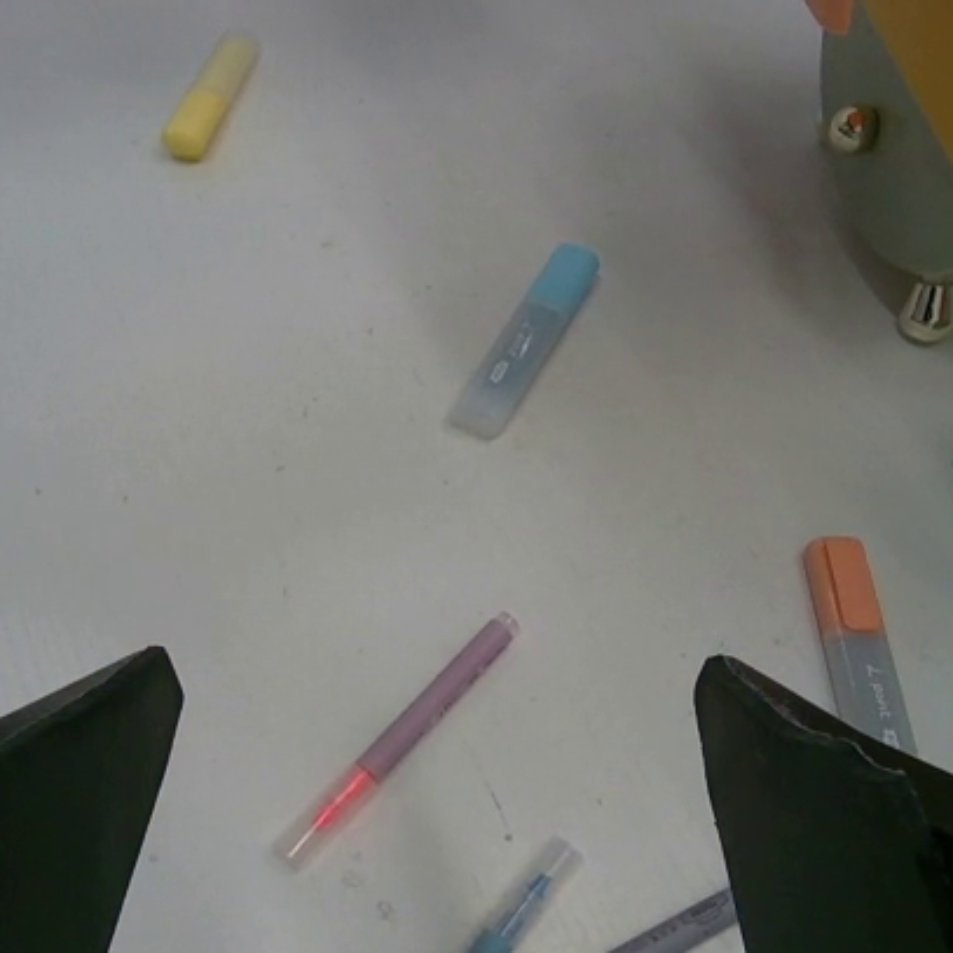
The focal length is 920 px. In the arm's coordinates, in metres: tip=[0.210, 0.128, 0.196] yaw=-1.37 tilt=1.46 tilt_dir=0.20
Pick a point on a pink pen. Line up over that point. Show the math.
Pink pen: pixel (392, 748)
Spot straight below the gripper: (431, 924)
Offset right in the image ≈ -0.016 m
Offset up in the image ≈ 0.058 m
Image right, in the arm's axes = (cos(yaw), sin(yaw)) = (cos(-1.37), sin(-1.37)) = (0.199, -0.980)
Image up, in the arm's axes = (-sin(yaw), cos(yaw)) = (0.980, 0.199)
Move = offset right * image right + offset up * image up = -0.016 * (0.199, -0.980) + 0.058 * (0.980, 0.199) = (0.054, 0.027) m
New position = tip + move = (0.210, 0.128) + (0.054, 0.027) = (0.264, 0.155) m
Length of the move = sqrt(0.054^2 + 0.027^2) = 0.060 m
Already lined up (within 0.02 m)? 0.060 >= 0.02, so no
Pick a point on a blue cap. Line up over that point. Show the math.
Blue cap: pixel (570, 275)
Spot straight below the gripper: (431, 924)
Offset right in the image ≈ 0.057 m
Offset up in the image ≈ 0.291 m
Image right, in the arm's axes = (cos(yaw), sin(yaw)) = (cos(-1.37), sin(-1.37)) = (0.199, -0.980)
Image up, in the arm's axes = (-sin(yaw), cos(yaw)) = (0.980, 0.199)
Move = offset right * image right + offset up * image up = 0.057 * (0.199, -0.980) + 0.291 * (0.980, 0.199) = (0.297, 0.002) m
New position = tip + move = (0.210, 0.128) + (0.297, 0.002) = (0.507, 0.130) m
Length of the move = sqrt(0.297^2 + 0.002^2) = 0.297 m
Already lined up (within 0.02 m)? 0.297 >= 0.02, so no
